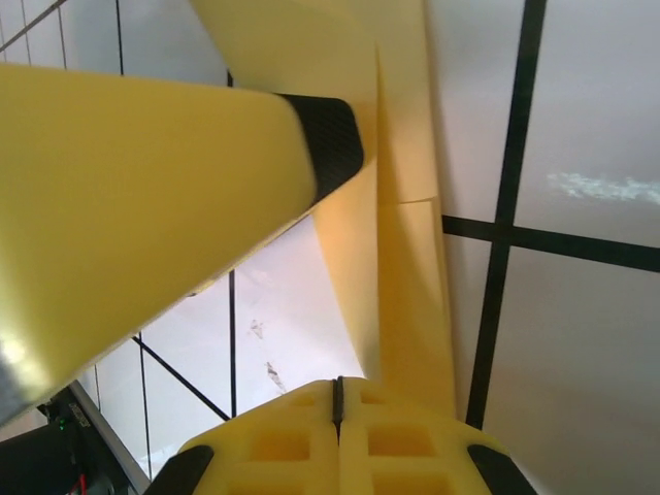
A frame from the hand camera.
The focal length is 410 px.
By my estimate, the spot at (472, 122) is 8 cm from the camera.
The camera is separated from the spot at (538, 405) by 8 cm.
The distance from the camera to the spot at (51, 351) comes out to 4 cm.
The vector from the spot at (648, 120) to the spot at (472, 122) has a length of 3 cm.
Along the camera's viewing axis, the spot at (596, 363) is 7 cm out.
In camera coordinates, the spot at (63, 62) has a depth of 27 cm.
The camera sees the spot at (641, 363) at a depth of 7 cm.
